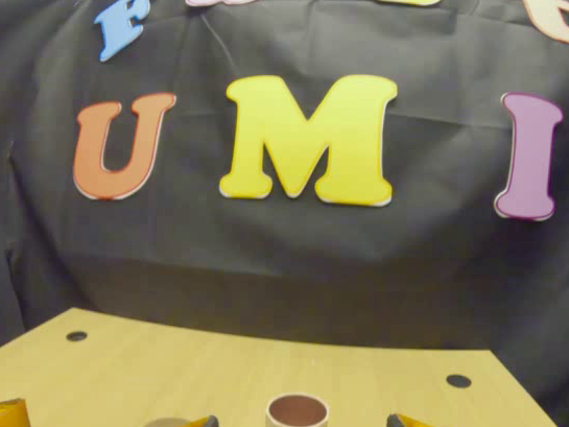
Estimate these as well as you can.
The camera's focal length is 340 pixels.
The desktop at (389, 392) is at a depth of 47 cm.
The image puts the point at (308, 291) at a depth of 66 cm.
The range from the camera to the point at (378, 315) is 64 cm.
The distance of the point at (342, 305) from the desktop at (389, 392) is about 23 cm.
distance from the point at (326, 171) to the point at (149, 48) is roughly 64 cm
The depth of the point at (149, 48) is 77 cm.
